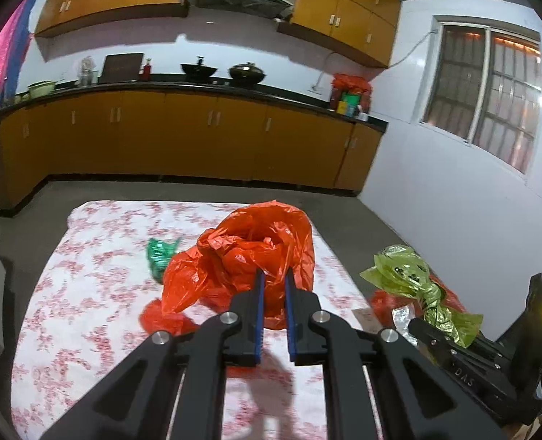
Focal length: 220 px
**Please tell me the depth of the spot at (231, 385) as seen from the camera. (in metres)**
Roughly 0.190 metres from the viewpoint.

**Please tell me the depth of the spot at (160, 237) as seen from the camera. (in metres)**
Roughly 0.368 metres from the viewpoint.

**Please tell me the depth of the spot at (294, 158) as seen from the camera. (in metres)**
Roughly 1.793 metres from the viewpoint.

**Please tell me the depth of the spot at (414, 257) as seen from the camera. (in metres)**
Roughly 0.243 metres from the viewpoint.

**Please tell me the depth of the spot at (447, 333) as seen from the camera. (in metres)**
Roughly 0.144 metres from the viewpoint.

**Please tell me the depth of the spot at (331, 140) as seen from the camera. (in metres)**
Roughly 1.777 metres from the viewpoint.

